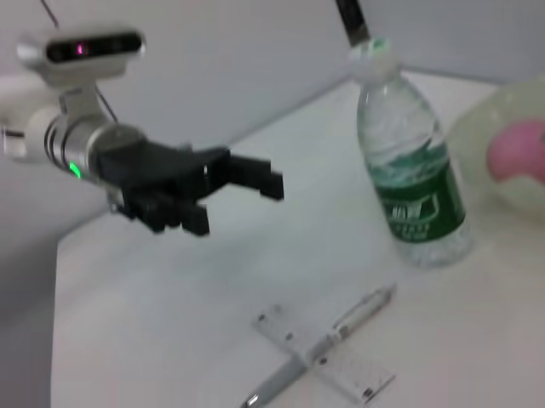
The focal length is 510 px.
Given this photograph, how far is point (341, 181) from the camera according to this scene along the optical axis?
23.63 inches

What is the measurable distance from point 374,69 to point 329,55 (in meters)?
0.577

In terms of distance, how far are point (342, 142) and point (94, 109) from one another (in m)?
0.351

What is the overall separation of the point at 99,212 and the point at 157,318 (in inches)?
14.59

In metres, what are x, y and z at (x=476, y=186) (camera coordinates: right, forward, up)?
(0.153, 0.401, 0.015)

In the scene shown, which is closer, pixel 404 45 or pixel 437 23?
pixel 437 23

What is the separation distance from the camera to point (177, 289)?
54.1 centimetres

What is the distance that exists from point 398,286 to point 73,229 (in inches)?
22.83

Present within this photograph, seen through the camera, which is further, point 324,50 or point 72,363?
point 324,50

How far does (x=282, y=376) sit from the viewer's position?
0.371 meters

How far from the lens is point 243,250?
0.556 metres

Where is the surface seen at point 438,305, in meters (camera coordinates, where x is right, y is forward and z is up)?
(0.117, 0.378, -0.073)

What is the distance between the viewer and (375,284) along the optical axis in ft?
1.392

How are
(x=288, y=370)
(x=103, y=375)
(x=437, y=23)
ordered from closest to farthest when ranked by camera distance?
(x=288, y=370), (x=103, y=375), (x=437, y=23)

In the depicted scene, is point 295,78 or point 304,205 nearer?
point 304,205

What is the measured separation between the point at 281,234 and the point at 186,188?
0.674 feet

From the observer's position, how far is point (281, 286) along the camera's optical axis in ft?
1.552

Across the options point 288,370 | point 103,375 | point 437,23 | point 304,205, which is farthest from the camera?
point 437,23

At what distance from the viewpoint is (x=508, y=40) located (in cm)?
59.4

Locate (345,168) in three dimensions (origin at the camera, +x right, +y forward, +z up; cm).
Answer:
(8.1, 62.4, 4.5)

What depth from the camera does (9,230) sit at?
77.5cm

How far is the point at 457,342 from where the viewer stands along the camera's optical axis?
344mm

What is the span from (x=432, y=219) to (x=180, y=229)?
367 mm
